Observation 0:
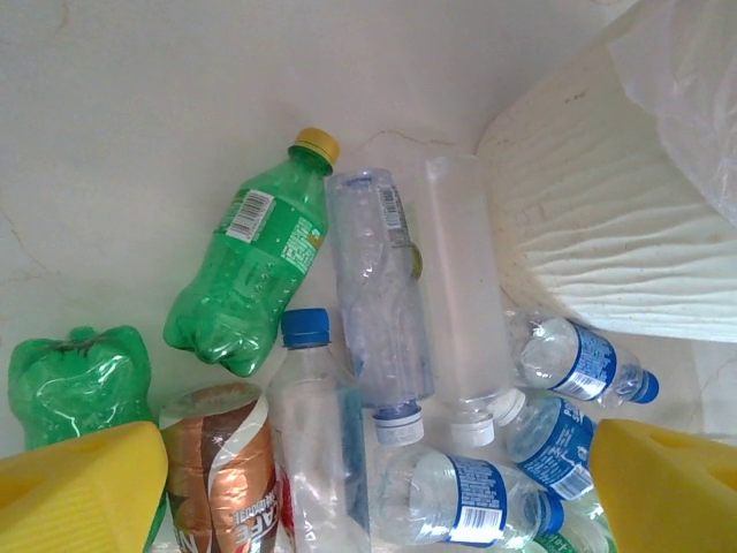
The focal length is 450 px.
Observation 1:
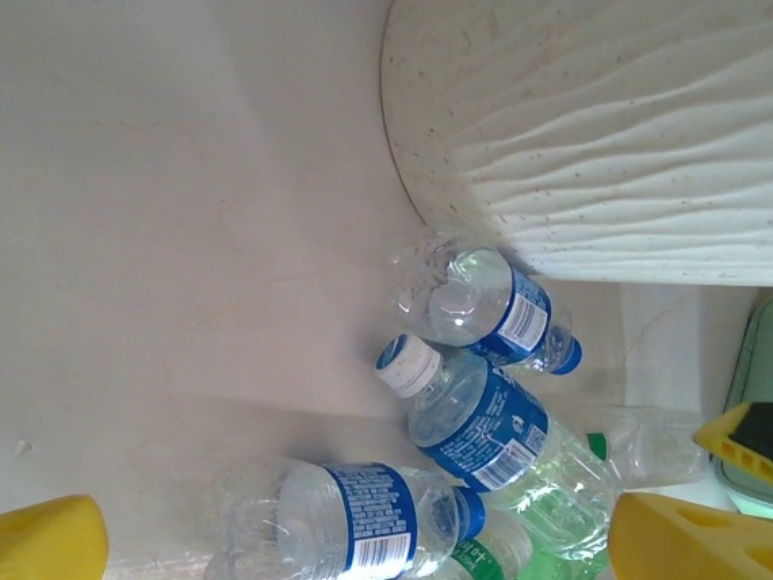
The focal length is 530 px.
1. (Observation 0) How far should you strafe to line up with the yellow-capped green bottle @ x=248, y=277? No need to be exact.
7 cm left
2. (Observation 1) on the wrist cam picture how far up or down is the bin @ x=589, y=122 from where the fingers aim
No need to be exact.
5 cm up
